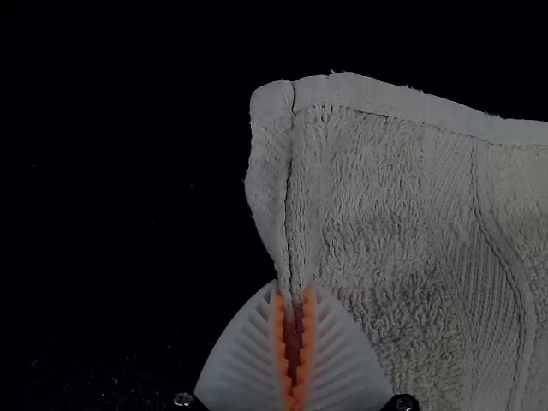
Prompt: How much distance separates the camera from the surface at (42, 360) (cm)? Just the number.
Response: 14.7

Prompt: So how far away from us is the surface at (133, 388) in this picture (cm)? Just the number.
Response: 14.7

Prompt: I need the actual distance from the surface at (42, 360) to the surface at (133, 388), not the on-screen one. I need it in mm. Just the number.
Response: 40

